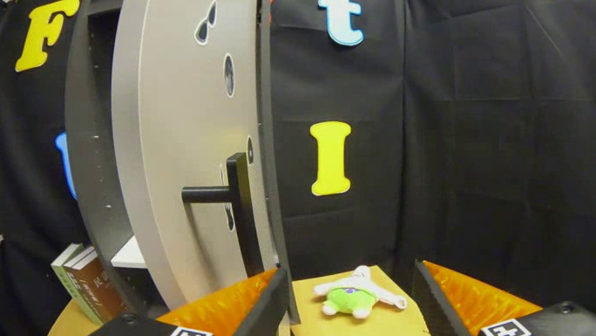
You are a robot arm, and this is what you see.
**Checking: how far is the white shelf at (132, 255) from point (491, 293), in centimetres?**
60.3

**Estimate the depth separation of point (301, 17) relative to point (491, 293). Answer in centimetres.**
89.4

**Find the difference in distance from the camera, point (319, 120) versus point (479, 186). Answer in centimetres.**
22.8

**Is the white shelf at (132, 255) less than 22 centimetres from the camera? Answer yes or no.**
no

**What distance is point (353, 188) from the camera at, in centimetres?**
121.5

**Give me the depth of point (406, 129). Answer in centimetres.**
122.2

**distance camera point (353, 191)
Answer in centimetres.**
121.8

